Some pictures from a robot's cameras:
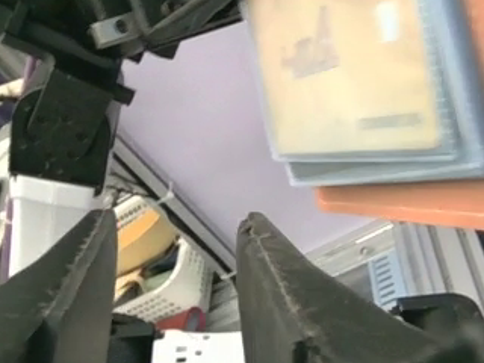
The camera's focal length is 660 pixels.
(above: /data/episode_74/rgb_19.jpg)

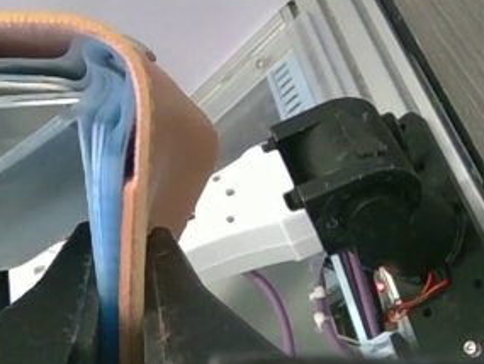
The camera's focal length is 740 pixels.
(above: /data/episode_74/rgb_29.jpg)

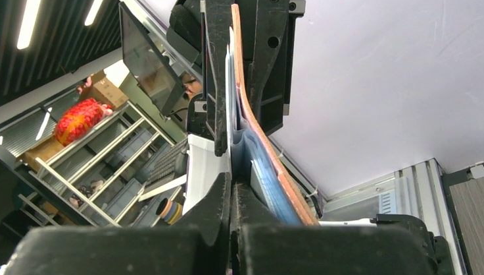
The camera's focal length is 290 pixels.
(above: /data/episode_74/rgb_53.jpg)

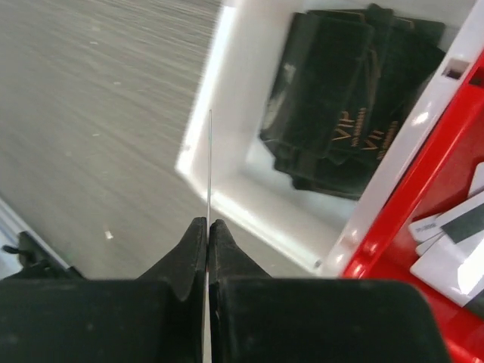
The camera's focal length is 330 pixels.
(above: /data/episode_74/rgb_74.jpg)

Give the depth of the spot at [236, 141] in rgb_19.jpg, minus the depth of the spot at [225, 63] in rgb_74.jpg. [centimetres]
59.4 cm.

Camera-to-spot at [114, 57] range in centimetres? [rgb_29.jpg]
Roughly 11.5 cm.

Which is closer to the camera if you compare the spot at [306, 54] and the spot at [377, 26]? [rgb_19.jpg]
The spot at [377, 26].

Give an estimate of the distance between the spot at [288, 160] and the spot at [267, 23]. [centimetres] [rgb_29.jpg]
Roughly 34.8 cm.

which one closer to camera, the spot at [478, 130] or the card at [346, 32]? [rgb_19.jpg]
The spot at [478, 130].

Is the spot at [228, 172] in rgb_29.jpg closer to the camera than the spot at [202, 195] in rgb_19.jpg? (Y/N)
Y.

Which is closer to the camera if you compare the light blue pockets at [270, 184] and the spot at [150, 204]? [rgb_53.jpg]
The light blue pockets at [270, 184].

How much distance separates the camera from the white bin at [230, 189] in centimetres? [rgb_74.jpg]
Roughly 25.3 cm.

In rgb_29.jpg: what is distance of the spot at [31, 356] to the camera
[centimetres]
Roughly 8.0 cm.

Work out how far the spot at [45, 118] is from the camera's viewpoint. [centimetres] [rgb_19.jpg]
Roughly 35.9 cm.

